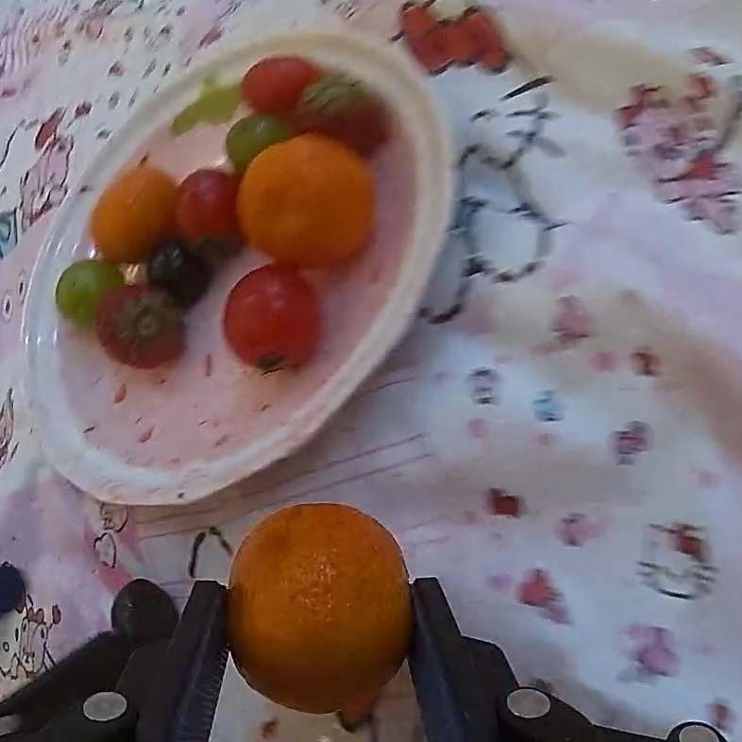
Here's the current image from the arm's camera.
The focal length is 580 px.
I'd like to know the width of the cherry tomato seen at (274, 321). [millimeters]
The span of the cherry tomato seen at (274, 321) from edge to edge is 30 mm.
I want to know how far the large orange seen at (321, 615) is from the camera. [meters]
The range from the camera to the large orange seen at (321, 615) is 0.104 m.
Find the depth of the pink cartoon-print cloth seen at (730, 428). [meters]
The distance between the lens and the pink cartoon-print cloth seen at (730, 428) is 0.105 m.
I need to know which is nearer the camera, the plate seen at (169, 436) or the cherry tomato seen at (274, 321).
In the comparison between the plate seen at (169, 436) and the cherry tomato seen at (274, 321), the closer to the camera is the cherry tomato.
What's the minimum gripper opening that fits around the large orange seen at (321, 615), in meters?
The physical width of the large orange seen at (321, 615) comes out to 0.036 m.
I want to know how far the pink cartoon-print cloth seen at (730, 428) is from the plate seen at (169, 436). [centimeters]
A straight line from the pink cartoon-print cloth seen at (730, 428) to the plate seen at (169, 436) would be 17.4 cm long.
